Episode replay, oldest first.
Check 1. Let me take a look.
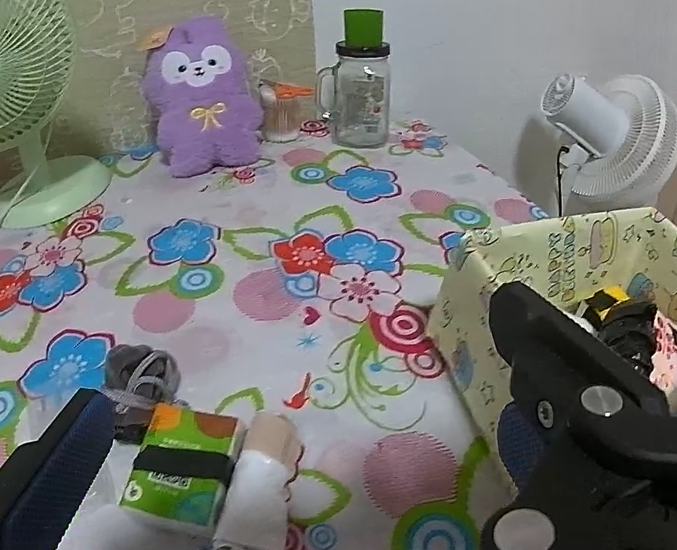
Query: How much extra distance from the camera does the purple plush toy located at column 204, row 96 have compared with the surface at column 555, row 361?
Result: 0.448 meters.
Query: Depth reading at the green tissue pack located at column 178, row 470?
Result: 0.228 meters.
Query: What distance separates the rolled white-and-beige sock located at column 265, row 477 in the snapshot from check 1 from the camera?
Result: 0.237 meters.
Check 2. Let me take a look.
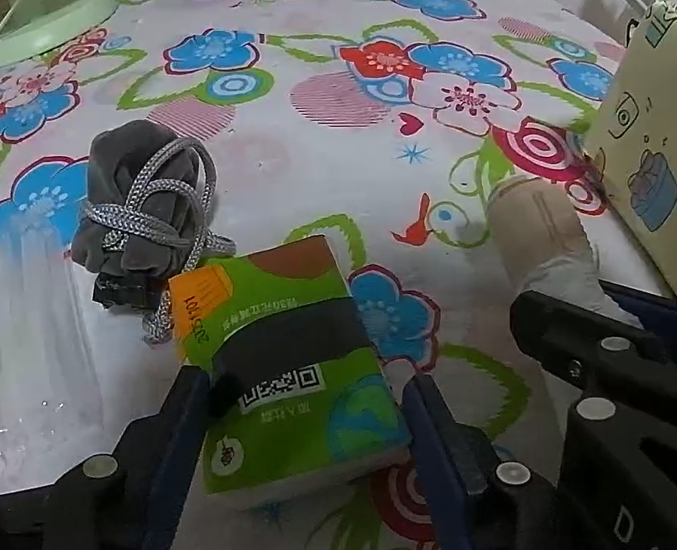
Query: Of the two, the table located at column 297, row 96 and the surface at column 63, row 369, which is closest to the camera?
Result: The surface at column 63, row 369.
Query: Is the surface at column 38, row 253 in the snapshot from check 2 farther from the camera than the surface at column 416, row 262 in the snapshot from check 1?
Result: No.
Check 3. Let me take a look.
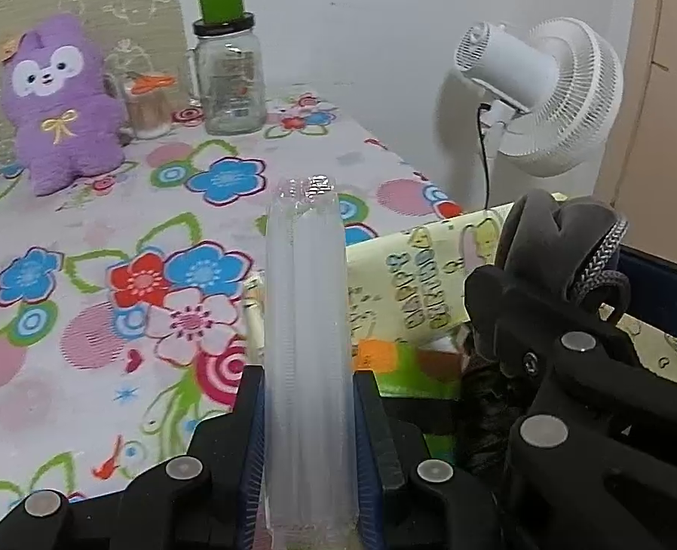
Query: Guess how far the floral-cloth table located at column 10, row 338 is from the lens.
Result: 0.302 meters.
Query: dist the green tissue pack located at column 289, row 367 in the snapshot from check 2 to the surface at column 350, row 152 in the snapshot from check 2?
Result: 0.133 meters.
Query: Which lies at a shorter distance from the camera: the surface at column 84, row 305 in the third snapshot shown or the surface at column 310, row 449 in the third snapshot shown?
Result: The surface at column 310, row 449 in the third snapshot shown.
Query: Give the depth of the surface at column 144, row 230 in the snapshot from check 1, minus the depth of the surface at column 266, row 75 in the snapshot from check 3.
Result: -0.189 meters.
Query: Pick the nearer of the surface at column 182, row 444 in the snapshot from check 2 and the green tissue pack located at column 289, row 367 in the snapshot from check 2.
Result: The surface at column 182, row 444 in the snapshot from check 2.
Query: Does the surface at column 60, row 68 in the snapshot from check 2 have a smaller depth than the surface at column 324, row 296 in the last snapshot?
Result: No.
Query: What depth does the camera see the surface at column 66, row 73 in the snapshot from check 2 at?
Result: 0.293 meters.
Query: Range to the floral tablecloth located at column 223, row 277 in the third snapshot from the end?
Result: 0.399 meters.
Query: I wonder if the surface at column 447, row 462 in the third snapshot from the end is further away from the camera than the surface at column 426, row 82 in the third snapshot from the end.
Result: No.
